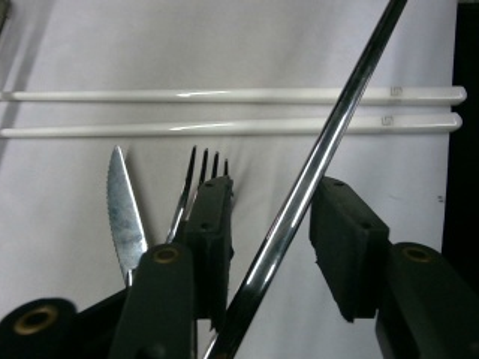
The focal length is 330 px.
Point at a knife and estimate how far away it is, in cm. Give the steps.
Location: (124, 222)
Edge pixels: (110, 220), (137, 212)
Span in pixels = √((137 - 110)² + (220 - 212)²) = 28 px
Physical span ≈ 1.3 cm
Depth = focal length × physical span / span in pixels = 330 × 1.3 / 28 = 15.3 cm
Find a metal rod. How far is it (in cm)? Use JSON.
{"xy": [244, 305], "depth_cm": 7.9}
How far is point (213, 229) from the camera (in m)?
0.075
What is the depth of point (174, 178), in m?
0.159
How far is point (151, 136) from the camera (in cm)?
16.5
